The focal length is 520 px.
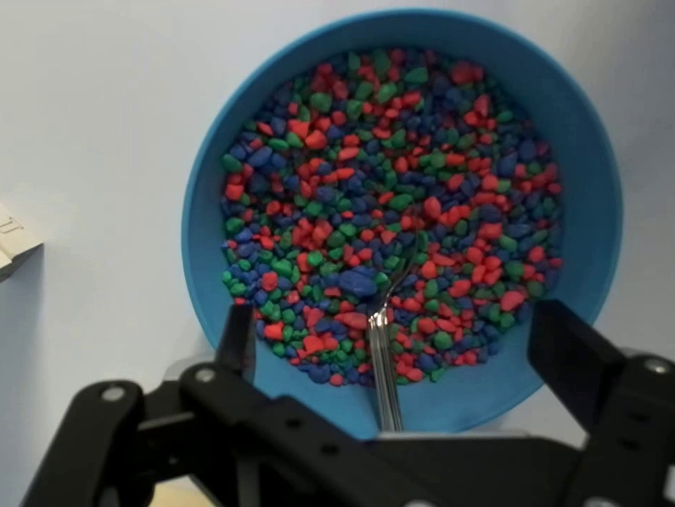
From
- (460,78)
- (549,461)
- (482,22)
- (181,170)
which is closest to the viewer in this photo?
(549,461)

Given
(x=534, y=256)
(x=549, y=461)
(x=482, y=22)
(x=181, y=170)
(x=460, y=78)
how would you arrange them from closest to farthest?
(x=549, y=461) → (x=482, y=22) → (x=460, y=78) → (x=534, y=256) → (x=181, y=170)

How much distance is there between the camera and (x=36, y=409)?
0.914 ft

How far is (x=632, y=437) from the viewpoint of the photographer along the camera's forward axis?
0.295 ft

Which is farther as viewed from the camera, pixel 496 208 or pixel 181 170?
pixel 181 170

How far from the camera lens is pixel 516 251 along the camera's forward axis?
237 millimetres

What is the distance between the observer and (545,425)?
0.31 meters

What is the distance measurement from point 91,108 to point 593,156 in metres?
0.23

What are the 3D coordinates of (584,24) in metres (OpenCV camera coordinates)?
(0.118, -0.110, 0.259)

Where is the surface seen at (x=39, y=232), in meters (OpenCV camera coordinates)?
(-0.155, -0.011, 0.258)

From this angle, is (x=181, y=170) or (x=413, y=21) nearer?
(x=413, y=21)

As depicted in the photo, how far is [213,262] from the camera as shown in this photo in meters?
0.22

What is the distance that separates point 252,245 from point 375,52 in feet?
0.31

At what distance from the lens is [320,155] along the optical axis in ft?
0.72

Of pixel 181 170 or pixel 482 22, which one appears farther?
pixel 181 170

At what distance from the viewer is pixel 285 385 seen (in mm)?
230

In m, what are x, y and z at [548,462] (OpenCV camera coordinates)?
(0.036, 0.036, 0.092)

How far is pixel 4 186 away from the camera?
25.2 centimetres

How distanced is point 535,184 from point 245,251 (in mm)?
129

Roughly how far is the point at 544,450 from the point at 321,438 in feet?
0.13

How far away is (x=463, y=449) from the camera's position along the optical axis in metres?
0.09

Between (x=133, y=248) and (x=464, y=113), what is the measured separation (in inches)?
6.89

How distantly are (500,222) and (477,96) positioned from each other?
2.16 inches
